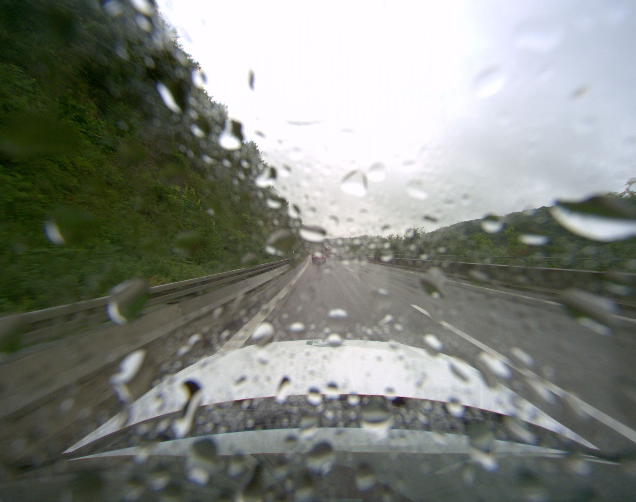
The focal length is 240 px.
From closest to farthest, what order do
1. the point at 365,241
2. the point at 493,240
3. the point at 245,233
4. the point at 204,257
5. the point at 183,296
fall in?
the point at 183,296 < the point at 204,257 < the point at 245,233 < the point at 493,240 < the point at 365,241

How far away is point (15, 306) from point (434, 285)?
1154 cm

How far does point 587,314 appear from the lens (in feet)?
18.3

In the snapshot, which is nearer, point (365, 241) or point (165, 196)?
point (165, 196)

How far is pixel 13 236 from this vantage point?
478 centimetres

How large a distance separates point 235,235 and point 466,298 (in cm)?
1432

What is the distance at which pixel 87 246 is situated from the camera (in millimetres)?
5971

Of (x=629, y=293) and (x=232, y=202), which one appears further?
(x=232, y=202)

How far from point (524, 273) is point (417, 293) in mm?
4864

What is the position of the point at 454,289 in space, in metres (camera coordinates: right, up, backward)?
(5.24, -1.56, -9.44)

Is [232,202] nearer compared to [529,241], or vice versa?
[232,202]

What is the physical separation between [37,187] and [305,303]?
749 cm

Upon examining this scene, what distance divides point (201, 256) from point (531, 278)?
44.9 feet

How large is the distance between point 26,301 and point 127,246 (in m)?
4.10

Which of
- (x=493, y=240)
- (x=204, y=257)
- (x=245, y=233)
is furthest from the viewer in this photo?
(x=493, y=240)

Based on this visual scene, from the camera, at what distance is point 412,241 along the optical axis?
3383 centimetres

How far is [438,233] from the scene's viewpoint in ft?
124

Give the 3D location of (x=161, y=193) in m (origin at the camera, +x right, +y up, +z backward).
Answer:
(-8.21, 2.83, -12.13)

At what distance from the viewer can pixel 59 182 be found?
264 inches

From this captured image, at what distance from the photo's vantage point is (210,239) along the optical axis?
11.9 metres

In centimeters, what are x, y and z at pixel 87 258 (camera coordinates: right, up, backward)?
(-548, -21, -556)

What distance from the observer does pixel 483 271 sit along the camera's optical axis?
11996 millimetres

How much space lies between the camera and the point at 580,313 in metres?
5.60
